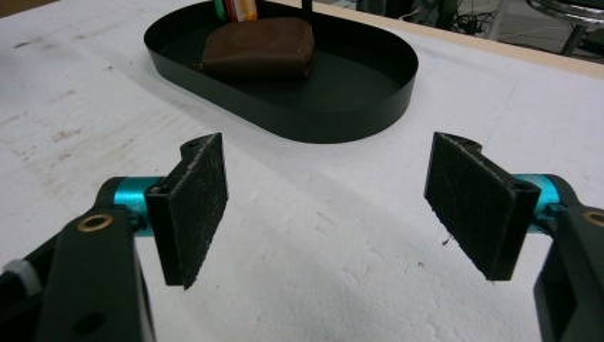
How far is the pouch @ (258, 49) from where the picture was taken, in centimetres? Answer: 28.8 centimetres.
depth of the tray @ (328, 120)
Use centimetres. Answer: 21.8 centimetres.
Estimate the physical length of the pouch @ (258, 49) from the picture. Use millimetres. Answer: 106 millimetres.
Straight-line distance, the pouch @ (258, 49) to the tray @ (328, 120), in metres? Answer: 0.120 metres.
